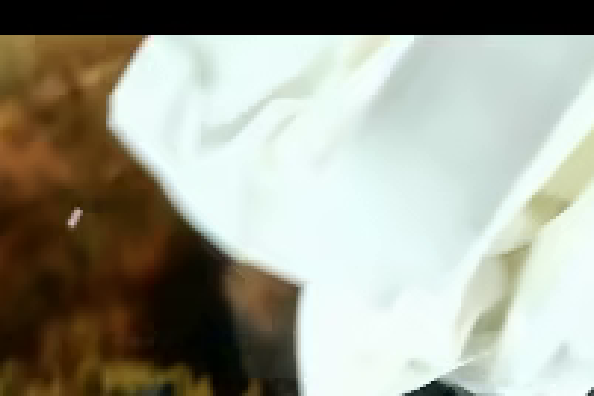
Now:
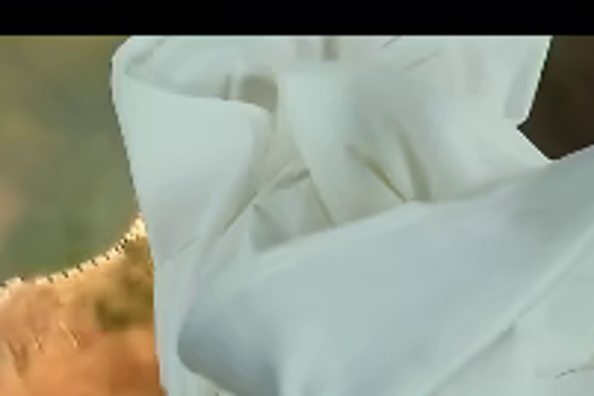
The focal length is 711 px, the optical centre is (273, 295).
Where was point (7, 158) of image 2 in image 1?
out of view
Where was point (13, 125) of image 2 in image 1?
out of view
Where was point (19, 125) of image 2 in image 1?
out of view
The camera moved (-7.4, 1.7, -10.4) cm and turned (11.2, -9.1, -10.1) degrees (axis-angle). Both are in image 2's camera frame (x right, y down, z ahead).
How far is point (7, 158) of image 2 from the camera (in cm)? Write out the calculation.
Same point in image 1: out of view, so can't triangulate
Depth by eye ≈ 44.2 cm
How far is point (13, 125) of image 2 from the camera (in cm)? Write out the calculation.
Same point in image 1: out of view, so can't triangulate
Depth by eye ≈ 44.5 cm
